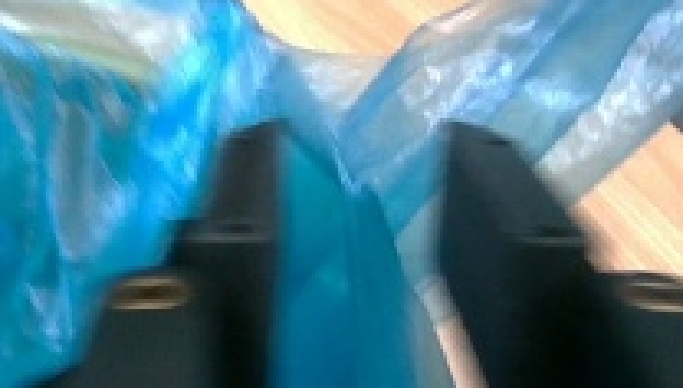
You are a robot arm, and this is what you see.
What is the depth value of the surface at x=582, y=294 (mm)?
Maybe 74 mm.
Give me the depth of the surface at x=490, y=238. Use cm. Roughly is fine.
That's 8 cm.
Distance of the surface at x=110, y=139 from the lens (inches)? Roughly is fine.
It's about 6 in away.
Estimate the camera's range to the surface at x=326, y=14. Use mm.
Looks like 463 mm.
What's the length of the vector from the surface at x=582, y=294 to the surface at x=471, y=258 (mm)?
About 15 mm.
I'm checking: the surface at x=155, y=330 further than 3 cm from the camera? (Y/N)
Y
